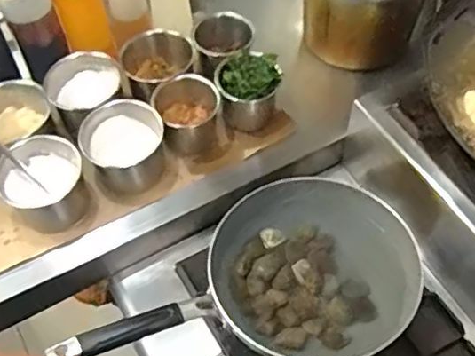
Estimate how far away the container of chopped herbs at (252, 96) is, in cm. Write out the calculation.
Edge pixels: (248, 50), (248, 133)
True size ≈ 12.8 cm
Apparent size = 133 - 50 = 83 px
Focal length ≈ 580 px
Distance from the camera = focal length × true size / apparent size = 580 × 12.8 / 83 = 89.4 cm
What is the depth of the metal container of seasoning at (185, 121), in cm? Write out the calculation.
Edge pixels: (186, 74), (186, 158)
True size ≈ 12.9 cm
Apparent size = 158 - 74 = 84 px
Distance from the camera = focal length × true size / apparent size = 580 × 12.9 / 84 = 89.1 cm
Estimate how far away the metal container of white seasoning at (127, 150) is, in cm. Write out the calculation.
Edge pixels: (122, 98), (122, 201)
True size ≈ 14.8 cm
Apparent size = 201 - 98 = 103 px
Distance from the camera = focal length × true size / apparent size = 580 × 14.8 / 103 = 83.3 cm
